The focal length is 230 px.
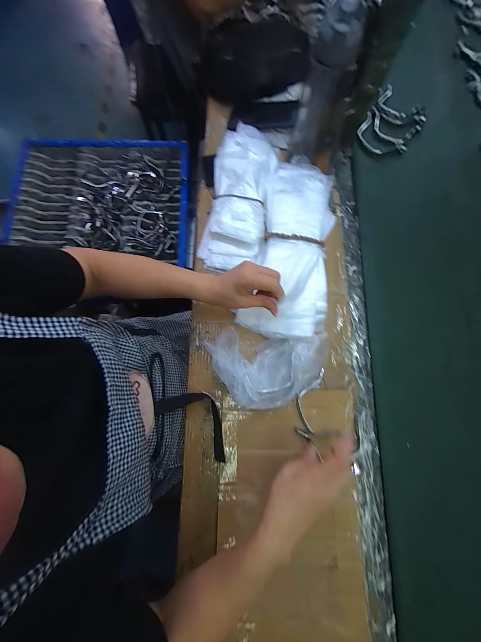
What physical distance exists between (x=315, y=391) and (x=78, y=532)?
0.372 m

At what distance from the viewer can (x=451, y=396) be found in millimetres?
512

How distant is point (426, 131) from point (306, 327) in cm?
57.6

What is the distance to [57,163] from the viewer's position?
2.633ft

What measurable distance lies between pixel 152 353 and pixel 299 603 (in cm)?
47.3

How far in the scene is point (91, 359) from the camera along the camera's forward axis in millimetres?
251

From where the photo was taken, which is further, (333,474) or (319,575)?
(319,575)

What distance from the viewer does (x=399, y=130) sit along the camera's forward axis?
1.793 ft

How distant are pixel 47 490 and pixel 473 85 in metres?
1.103

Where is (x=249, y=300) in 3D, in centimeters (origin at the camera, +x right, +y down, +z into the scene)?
(1.5, -3.2, 36.1)

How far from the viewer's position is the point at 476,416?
473 mm

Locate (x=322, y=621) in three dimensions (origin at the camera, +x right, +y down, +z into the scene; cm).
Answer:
(12.7, 46.6, 35.5)

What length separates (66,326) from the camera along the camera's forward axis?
24.2 cm

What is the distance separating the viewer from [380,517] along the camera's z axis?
15.44 inches

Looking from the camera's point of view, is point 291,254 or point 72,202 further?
point 72,202

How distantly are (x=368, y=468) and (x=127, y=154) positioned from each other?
3.586 ft

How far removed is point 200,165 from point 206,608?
766 millimetres

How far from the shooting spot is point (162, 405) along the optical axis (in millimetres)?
397

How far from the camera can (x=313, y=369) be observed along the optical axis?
399mm

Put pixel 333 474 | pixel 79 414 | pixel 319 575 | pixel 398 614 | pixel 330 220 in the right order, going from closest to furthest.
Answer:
pixel 79 414 < pixel 333 474 < pixel 319 575 < pixel 330 220 < pixel 398 614

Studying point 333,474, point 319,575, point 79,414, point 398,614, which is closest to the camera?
point 79,414

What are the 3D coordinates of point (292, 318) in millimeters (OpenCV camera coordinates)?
(98, -5, 431)

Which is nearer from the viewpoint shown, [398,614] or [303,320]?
[303,320]
